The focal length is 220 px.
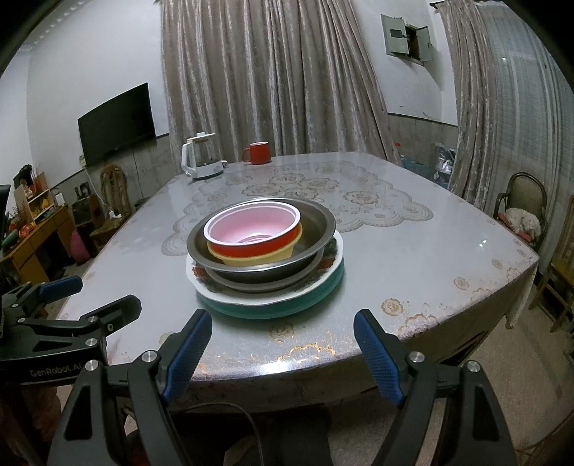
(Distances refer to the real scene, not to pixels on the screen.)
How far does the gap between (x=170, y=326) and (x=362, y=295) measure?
233 millimetres

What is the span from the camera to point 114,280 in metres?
0.31

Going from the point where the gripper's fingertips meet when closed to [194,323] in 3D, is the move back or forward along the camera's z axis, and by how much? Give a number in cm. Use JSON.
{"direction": "back", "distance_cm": 3.2}

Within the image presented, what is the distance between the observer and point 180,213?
0.52 m

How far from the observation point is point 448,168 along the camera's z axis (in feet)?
6.37

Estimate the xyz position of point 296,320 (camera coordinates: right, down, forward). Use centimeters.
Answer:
(1.6, 7.5, 22.9)

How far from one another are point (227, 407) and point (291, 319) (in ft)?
0.44

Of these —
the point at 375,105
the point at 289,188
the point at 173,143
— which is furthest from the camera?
the point at 173,143

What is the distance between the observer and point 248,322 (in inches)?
9.08

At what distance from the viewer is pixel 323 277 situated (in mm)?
218

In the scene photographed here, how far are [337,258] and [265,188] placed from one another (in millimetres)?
419

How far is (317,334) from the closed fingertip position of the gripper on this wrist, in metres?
0.10

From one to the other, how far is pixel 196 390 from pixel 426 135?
3.09 m

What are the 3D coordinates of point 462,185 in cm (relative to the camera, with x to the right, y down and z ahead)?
(204.5, -73.9, 178.8)

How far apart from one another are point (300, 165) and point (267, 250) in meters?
0.66

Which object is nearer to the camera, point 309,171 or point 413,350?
point 413,350

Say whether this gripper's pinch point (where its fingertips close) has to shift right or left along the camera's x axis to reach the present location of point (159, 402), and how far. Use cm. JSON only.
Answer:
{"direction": "left", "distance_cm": 4.0}

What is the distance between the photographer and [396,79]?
1691 millimetres

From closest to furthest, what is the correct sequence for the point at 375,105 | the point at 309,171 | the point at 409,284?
the point at 409,284, the point at 309,171, the point at 375,105

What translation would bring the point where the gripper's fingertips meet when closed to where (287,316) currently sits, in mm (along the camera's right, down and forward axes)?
(4, 35, 104)

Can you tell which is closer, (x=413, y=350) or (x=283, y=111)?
(x=413, y=350)

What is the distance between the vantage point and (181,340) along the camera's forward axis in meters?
0.08

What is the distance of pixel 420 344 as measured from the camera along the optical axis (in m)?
0.20

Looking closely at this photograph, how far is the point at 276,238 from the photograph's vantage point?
0.730 feet

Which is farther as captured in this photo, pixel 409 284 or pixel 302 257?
pixel 409 284

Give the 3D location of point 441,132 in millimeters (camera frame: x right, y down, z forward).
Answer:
(2092, -1551, 2019)

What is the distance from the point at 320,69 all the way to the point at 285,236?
212.5 centimetres
